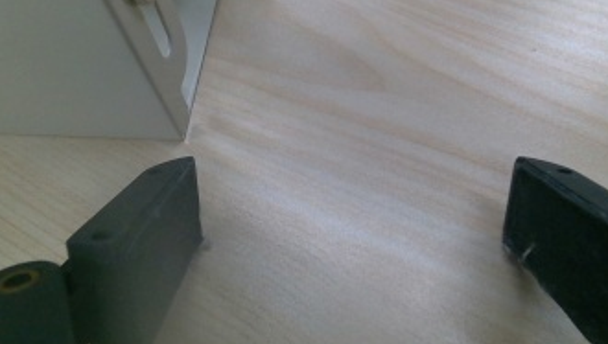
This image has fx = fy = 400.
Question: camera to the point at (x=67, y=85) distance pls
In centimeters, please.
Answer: Around 9.7 cm.

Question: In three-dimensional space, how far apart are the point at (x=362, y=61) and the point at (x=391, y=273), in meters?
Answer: 0.069 m

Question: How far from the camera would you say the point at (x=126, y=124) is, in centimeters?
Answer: Depth: 11.1 cm.

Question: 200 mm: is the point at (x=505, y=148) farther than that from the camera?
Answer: No

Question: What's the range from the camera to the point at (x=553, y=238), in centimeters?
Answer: Around 7.5 cm.

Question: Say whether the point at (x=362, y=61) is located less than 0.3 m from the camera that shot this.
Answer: Yes

